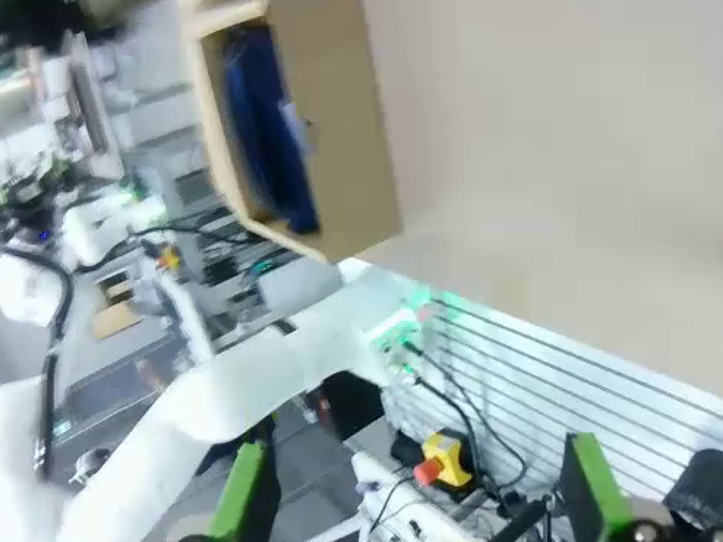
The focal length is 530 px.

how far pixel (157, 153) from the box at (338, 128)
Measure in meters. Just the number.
1.869
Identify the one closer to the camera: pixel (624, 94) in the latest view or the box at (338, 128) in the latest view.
pixel (624, 94) in the latest view
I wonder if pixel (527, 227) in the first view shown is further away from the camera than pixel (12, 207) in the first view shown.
No
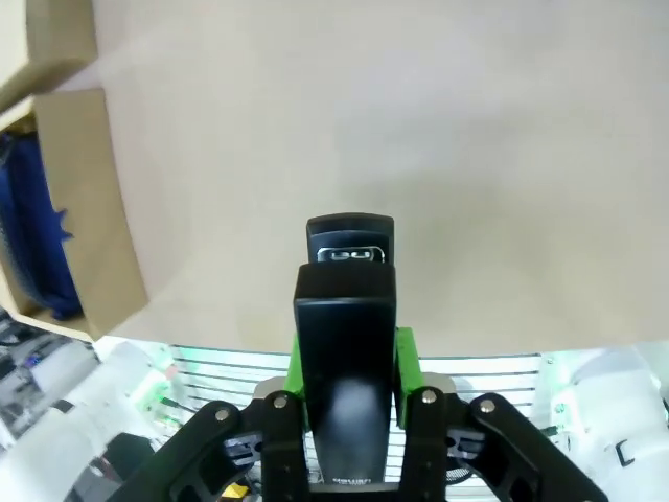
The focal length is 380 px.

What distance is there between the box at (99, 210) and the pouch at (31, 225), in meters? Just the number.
0.105
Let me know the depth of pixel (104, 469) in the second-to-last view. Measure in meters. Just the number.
0.646
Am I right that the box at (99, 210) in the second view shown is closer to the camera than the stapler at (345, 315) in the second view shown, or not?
No
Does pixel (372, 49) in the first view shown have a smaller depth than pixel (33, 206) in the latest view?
No
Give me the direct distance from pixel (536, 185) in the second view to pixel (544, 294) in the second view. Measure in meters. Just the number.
0.086
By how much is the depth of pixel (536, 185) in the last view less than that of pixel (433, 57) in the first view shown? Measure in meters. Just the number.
0.142
